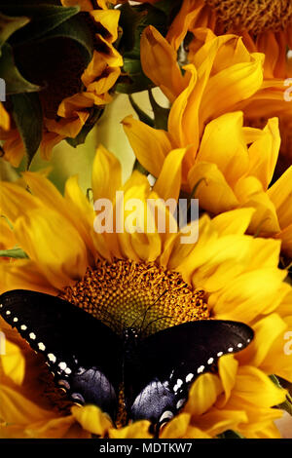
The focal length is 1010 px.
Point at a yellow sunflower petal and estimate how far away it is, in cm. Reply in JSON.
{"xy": [53, 246], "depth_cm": 40.0}
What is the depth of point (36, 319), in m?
0.386
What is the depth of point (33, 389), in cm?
40.4
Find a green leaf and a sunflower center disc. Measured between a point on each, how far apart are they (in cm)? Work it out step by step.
Green leaf: at (28, 121), depth ≈ 41.5 cm
Sunflower center disc: at (136, 295), depth ≈ 41.3 cm
Difference in the image plane ≈ 8.5 cm
Depth difference = 41.5 − 41.3 = 0.2 cm
Distance = √(difference in the image plane² + depth difference²) = √(8.5² + 0.2²) = 8.5 cm
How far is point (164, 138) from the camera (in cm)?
41.1
